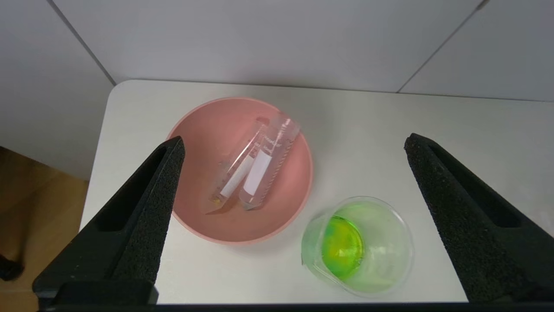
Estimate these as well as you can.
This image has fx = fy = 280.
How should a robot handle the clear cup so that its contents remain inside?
Grip it gently and keep it upright.

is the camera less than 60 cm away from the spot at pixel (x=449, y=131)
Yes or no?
Yes

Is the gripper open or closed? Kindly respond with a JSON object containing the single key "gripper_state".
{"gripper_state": "open"}

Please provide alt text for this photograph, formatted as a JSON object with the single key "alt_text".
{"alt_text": "A view from above of a white surface with several household objects resting on it, framed by two dark gripper fingers."}

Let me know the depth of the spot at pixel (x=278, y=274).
~32.0 cm

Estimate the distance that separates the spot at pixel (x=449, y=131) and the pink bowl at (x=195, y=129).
~35.2 cm

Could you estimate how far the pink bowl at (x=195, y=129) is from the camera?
~30.2 cm

